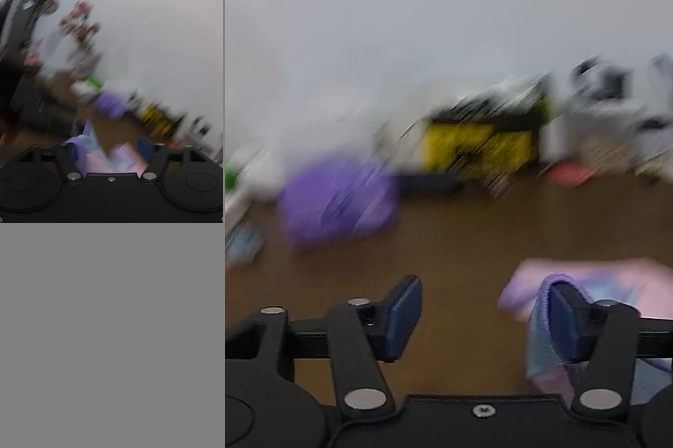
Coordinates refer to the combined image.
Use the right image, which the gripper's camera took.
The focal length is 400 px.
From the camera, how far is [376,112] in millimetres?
666

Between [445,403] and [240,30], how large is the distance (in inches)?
29.25

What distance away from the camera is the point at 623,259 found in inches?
16.09

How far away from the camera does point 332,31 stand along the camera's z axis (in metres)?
0.605

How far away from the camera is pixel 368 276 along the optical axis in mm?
416

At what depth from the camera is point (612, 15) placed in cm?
60.7

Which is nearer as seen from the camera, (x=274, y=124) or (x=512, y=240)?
(x=512, y=240)

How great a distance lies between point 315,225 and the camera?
1.511 ft

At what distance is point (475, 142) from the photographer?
24.42 inches

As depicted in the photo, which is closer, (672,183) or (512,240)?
(512,240)

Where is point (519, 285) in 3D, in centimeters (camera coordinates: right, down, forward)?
(6.7, 6.0, 38.1)

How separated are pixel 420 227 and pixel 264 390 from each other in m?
0.445

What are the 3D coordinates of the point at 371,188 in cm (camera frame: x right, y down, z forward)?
(-9.4, -4.1, 47.6)

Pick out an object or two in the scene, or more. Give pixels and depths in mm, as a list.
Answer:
- purple tissue pack (337,202): 463 mm
- brown table (473,245): 461 mm
- yellow-black box (479,144): 622 mm

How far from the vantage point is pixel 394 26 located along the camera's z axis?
610 millimetres

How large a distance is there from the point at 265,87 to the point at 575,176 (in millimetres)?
564

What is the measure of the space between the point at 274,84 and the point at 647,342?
0.713 meters

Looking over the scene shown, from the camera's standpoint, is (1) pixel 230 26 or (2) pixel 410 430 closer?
(2) pixel 410 430
